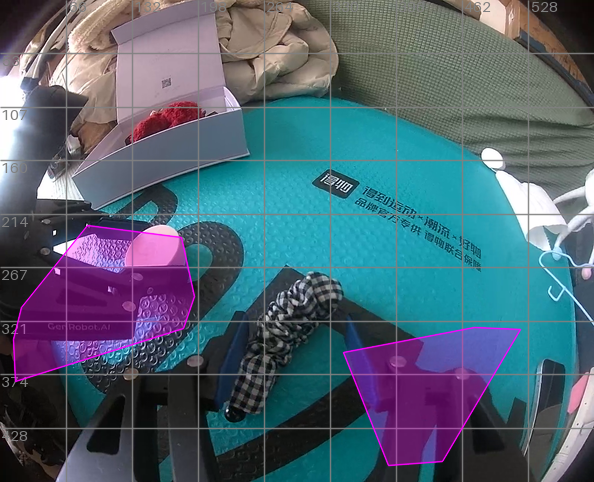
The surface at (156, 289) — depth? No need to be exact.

0.12 m

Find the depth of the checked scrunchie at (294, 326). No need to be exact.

0.12 m

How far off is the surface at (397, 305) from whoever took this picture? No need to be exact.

0.15 m

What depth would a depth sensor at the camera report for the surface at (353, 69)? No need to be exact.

0.40 m

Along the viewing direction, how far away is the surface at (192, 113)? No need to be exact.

0.23 m

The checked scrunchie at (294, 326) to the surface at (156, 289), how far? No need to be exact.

0.09 m

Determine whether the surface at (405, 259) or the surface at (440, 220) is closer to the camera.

the surface at (405, 259)

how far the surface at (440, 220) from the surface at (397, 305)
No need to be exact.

0.12 m

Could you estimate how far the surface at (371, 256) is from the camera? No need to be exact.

0.17 m

